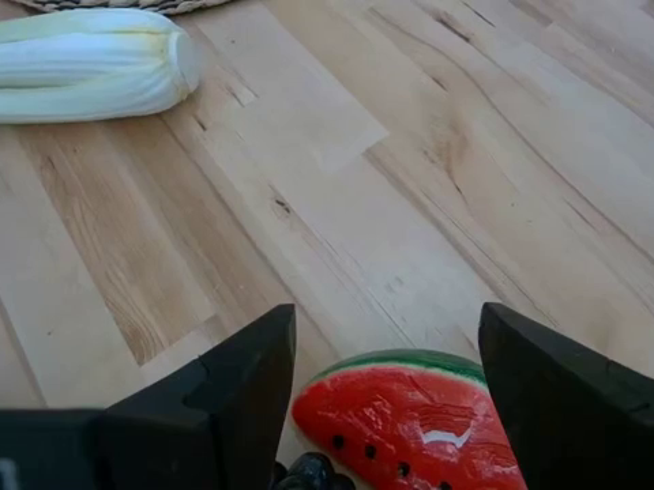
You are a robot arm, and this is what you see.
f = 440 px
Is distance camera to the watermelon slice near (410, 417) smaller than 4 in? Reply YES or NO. NO.
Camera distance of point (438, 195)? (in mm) Approx. 231 mm.
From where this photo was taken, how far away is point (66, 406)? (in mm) Approx. 212 mm.
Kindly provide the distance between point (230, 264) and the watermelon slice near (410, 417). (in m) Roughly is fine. Approx. 0.12 m.
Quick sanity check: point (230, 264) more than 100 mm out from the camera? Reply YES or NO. YES.
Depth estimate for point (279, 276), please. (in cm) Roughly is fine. Approx. 22 cm.
